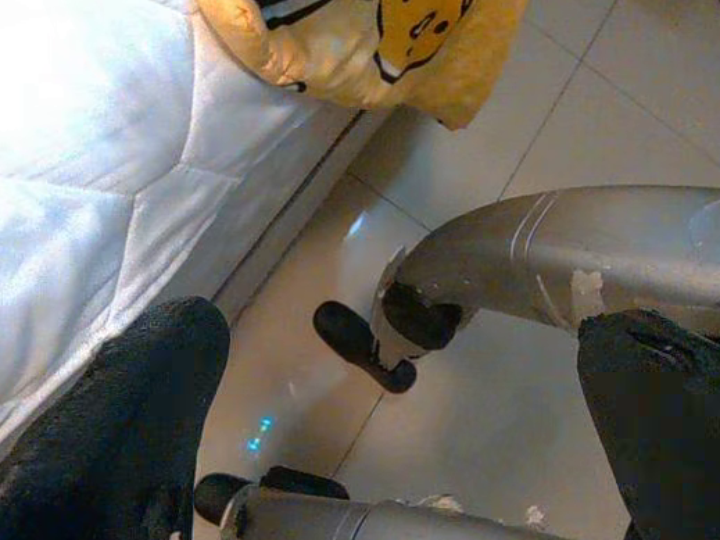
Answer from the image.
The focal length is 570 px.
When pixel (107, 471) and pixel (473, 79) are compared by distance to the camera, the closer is pixel (107, 471).
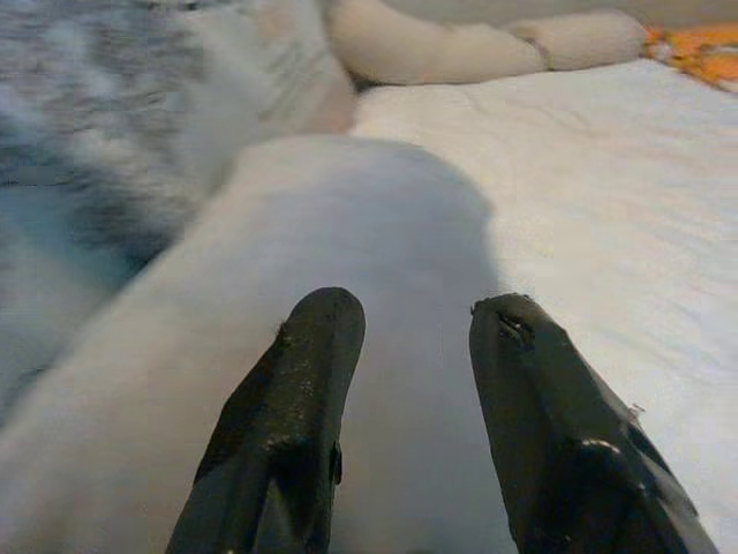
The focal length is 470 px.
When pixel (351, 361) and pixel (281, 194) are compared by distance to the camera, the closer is pixel (351, 361).
